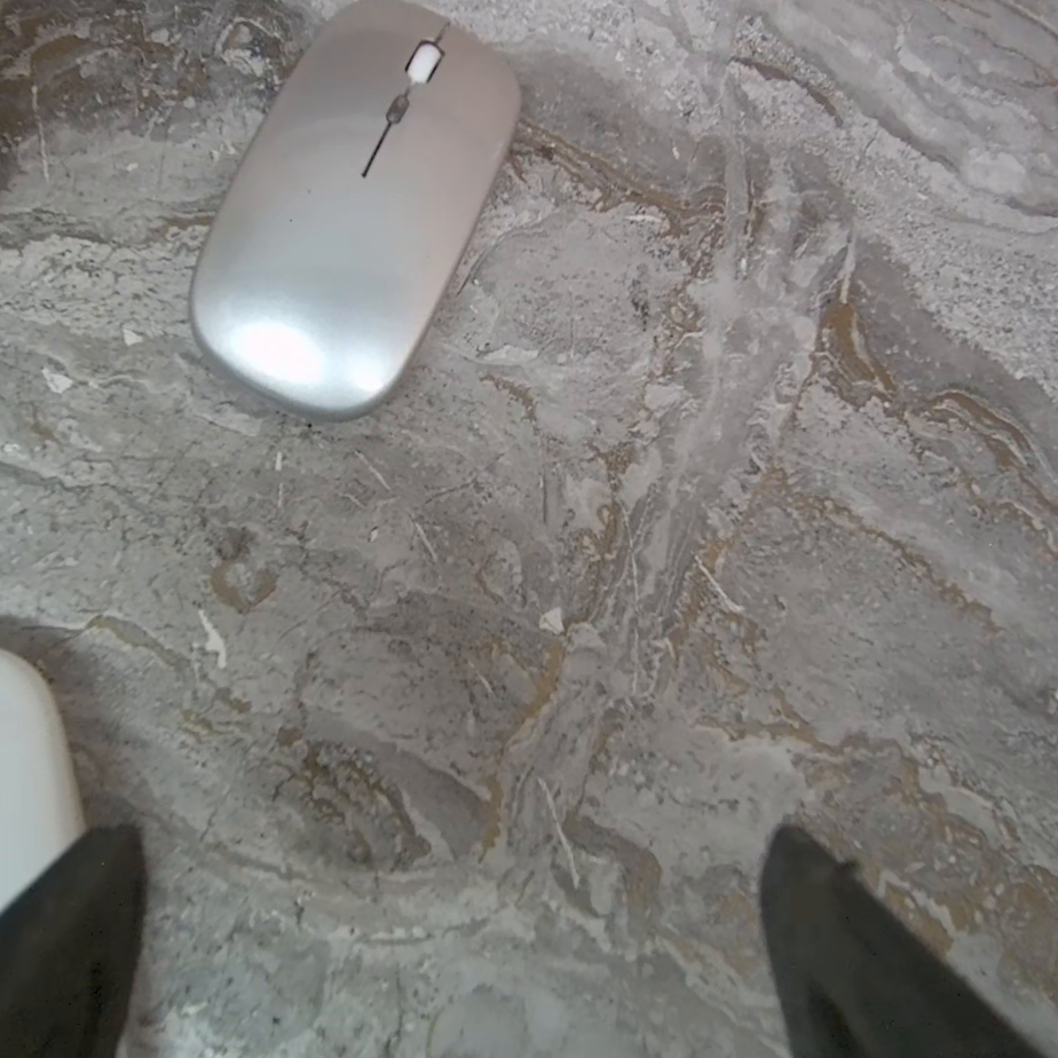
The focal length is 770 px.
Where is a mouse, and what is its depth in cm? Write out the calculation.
Pixel: (377, 149)
Opposite edges: (263, 394), (443, 17)
Size in pixels = sqrt((443 - 263)^2 + (394 - 17)^2) = 418 px
Actual size: about 10.8 cm
Distance = focal length * actual size / size in pixels = 770 * 10.8 / 418 = 19.9 cm
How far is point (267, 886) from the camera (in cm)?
16.8
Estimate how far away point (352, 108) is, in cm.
19.0
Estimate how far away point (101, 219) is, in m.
0.198
